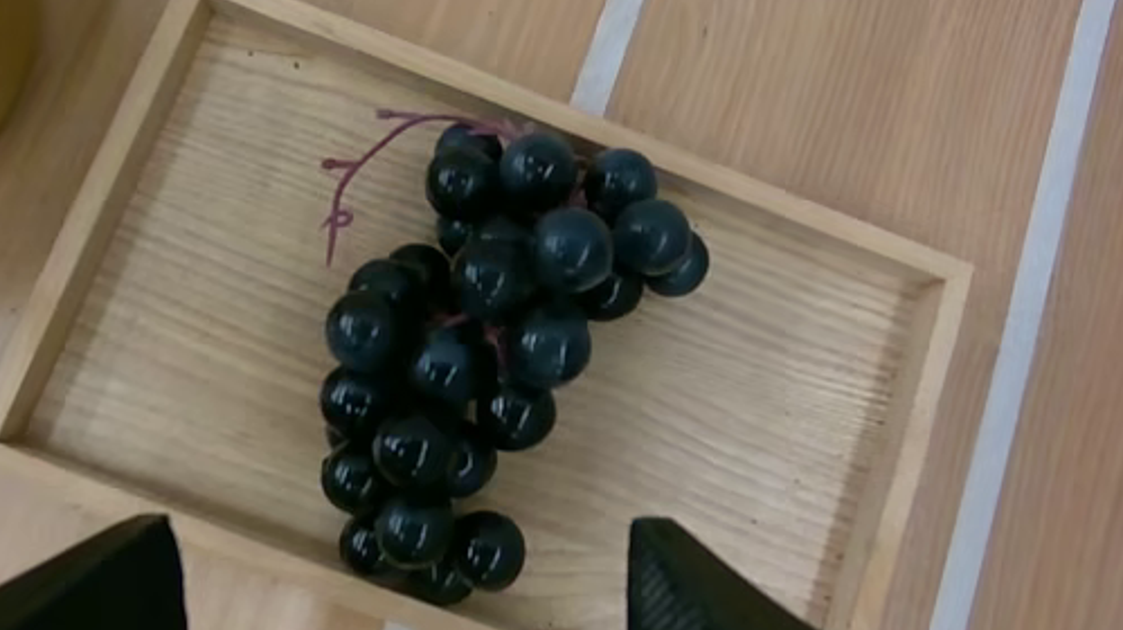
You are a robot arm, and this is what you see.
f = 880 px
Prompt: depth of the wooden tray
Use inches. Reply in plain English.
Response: Depth: 10.8 inches.

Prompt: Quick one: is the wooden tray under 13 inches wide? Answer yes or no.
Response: yes

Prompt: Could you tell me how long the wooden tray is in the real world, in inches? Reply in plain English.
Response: Around 10.2 inches, longest side.

